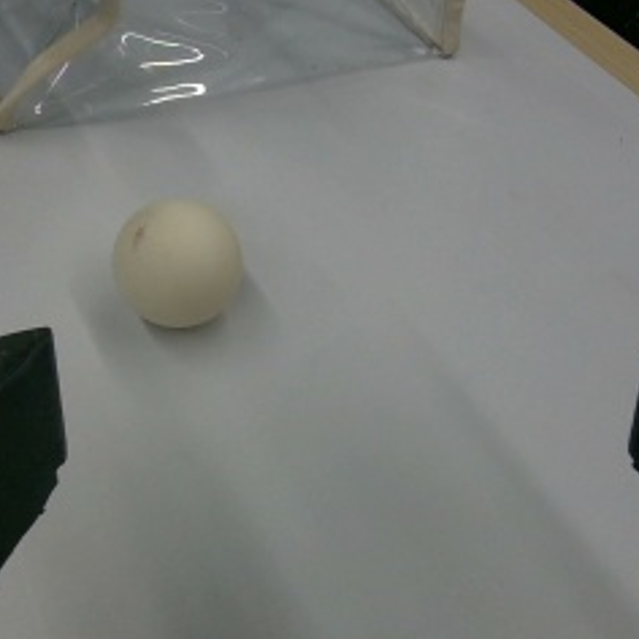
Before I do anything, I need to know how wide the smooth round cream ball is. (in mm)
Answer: 37 mm
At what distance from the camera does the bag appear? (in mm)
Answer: 219 mm
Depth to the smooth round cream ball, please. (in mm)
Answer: 165 mm
